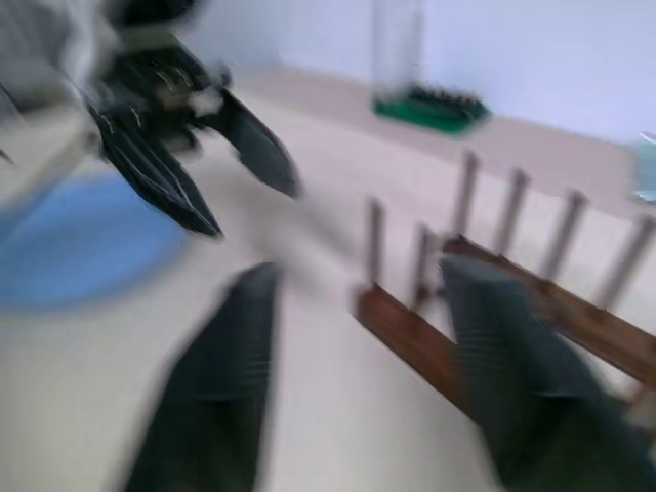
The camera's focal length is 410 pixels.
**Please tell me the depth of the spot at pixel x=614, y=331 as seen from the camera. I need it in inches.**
9.7 in.

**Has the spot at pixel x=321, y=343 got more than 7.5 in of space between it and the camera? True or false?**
True.

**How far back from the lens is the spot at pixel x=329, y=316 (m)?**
0.285 m.

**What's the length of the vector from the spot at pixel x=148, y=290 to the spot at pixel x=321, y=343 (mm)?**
144 mm.

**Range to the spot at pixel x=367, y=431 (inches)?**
8.6 in.

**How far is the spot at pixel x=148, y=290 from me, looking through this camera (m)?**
0.309 m.

